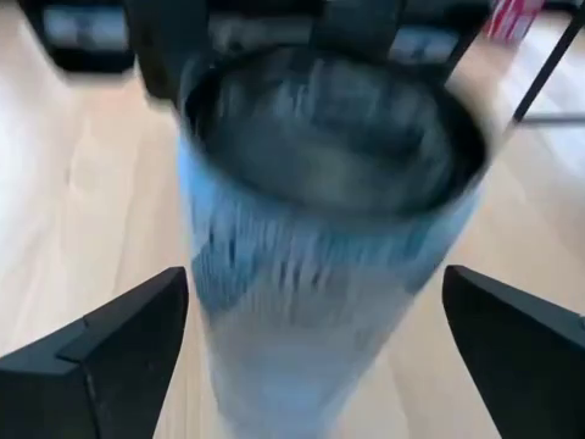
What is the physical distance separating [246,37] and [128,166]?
6.42 inches

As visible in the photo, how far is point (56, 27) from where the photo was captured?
0.15m

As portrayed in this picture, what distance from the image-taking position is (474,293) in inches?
3.68

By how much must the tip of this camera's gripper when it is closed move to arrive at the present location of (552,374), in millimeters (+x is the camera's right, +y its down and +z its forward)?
(40, 9, -38)

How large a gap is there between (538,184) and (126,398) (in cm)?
32.5

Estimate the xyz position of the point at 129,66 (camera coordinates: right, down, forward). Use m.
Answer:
(-0.074, -0.070, 0.177)

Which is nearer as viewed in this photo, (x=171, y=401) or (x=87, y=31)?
(x=87, y=31)

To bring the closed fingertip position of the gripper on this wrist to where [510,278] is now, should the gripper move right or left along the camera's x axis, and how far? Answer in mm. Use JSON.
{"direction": "right", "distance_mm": 126}

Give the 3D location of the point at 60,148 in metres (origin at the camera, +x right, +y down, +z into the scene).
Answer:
(-0.175, -0.054, 0.290)

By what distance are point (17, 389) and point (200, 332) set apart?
16.5 centimetres

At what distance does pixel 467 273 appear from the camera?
99 mm

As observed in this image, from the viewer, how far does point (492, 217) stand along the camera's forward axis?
0.28 meters

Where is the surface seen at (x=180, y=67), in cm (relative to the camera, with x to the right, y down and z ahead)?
(-4.0, -5.5, 14.1)

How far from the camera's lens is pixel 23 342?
19.1cm

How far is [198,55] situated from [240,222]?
0.09 metres

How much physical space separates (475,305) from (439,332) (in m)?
0.14

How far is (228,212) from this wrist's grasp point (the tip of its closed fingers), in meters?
0.05

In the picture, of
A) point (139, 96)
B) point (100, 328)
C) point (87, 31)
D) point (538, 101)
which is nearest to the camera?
point (100, 328)

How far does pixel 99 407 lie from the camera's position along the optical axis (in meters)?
0.06

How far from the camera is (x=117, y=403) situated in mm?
68

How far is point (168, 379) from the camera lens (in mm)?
91

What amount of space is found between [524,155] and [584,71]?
198 mm

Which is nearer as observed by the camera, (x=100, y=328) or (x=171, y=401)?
(x=100, y=328)

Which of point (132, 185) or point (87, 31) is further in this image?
point (132, 185)

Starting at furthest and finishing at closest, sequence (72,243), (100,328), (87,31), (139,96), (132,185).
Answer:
(139,96), (132,185), (72,243), (87,31), (100,328)

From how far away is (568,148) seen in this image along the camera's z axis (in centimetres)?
34.1

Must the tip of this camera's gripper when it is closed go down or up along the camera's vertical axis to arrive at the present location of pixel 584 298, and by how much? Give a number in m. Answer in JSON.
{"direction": "down", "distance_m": 0.028}
